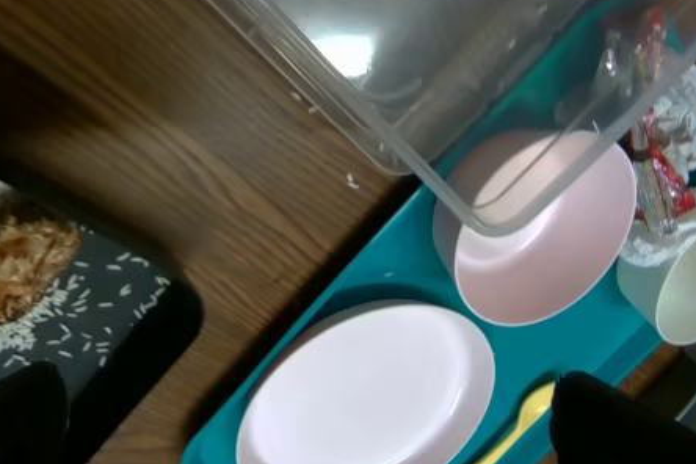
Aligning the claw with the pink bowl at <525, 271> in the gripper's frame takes 5.5 inches to the right and 4.3 inches down.
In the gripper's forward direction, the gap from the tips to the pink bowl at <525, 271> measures 8.2 inches.
